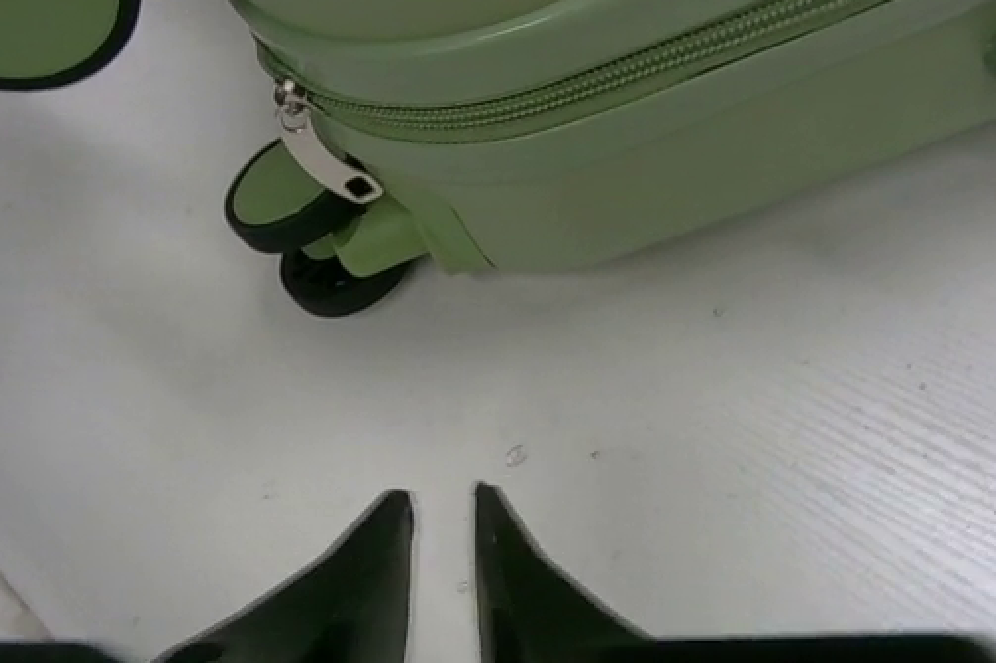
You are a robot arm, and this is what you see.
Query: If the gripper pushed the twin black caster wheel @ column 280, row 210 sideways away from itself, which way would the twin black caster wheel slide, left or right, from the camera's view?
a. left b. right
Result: a
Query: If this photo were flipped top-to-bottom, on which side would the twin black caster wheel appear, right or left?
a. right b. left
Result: b
